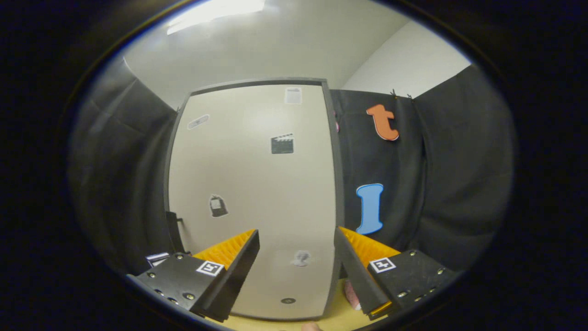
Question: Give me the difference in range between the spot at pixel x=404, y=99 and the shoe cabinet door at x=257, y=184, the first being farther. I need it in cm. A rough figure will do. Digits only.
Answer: 51

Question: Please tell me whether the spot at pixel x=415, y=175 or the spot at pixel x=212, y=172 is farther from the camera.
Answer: spot at pixel x=415, y=175

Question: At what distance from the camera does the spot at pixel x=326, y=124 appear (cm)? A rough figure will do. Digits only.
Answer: 31

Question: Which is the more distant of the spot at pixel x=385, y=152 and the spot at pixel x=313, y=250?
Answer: spot at pixel x=385, y=152

